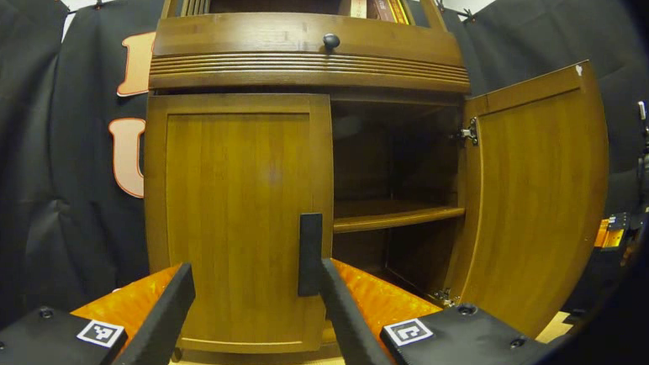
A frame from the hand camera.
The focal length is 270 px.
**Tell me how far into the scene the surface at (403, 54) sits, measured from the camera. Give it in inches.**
15.7 inches

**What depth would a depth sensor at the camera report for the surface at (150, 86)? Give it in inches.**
11.9 inches

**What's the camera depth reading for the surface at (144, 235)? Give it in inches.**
31.6 inches

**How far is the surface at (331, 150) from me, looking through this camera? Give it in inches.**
15.3 inches

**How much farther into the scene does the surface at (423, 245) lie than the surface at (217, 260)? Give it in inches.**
10.0 inches

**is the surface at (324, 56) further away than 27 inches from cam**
no

